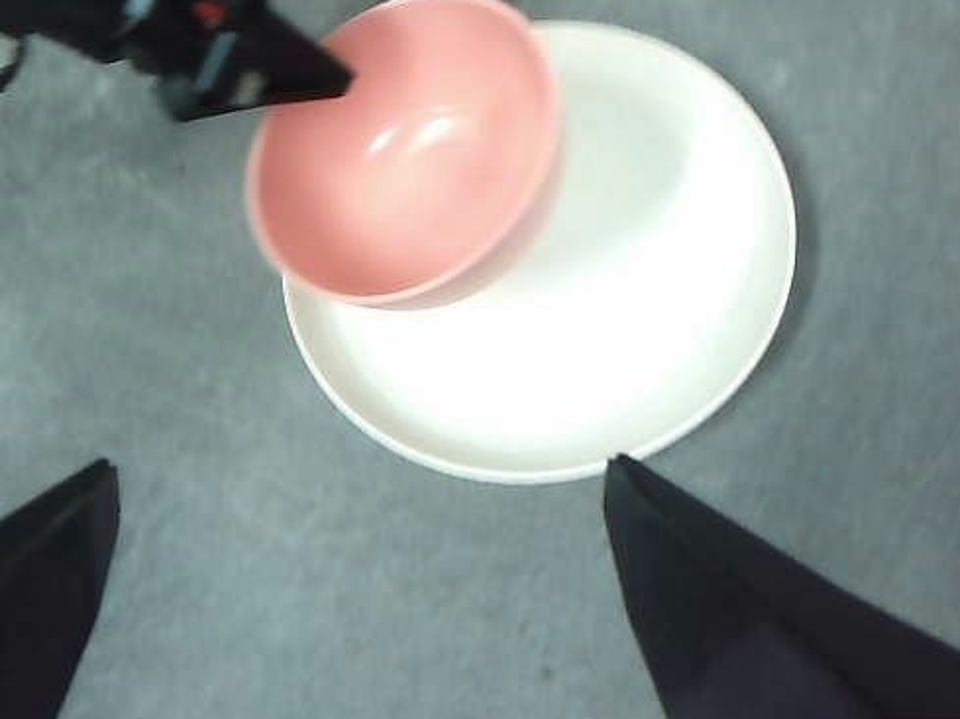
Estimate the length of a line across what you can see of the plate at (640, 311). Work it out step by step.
True size ≈ 19.5 cm
Edges: (398, 452), (741, 98)
Size in pixels = √((741 − 398)² + (452 − 98)²) = 493 px
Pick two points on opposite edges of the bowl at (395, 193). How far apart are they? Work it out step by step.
True size ≈ 11.9 cm
Edges: (252, 149), (556, 149)
Size in pixels = 556 − 252 = 304 px
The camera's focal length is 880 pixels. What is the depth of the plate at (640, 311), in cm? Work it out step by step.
Depth = focal length × true size ÷ size in pixels = 880 × 19.5 ÷ 493 = 34.8 cm
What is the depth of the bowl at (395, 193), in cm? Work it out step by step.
Depth = focal length × true size ÷ size in pixels = 880 × 11.9 ÷ 304 = 34.4 cm
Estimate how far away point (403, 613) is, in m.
0.332
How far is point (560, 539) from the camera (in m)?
0.328
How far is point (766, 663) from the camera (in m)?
0.082
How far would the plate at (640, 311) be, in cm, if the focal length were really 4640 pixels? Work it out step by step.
Depth = focal length × true size ÷ size in pixels = 4640 × 19.5 ÷ 493 = 183.5 cm
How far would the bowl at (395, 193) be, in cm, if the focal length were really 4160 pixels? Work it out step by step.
Depth = focal length × true size ÷ size in pixels = 4160 × 11.9 ÷ 304 = 162.8 cm
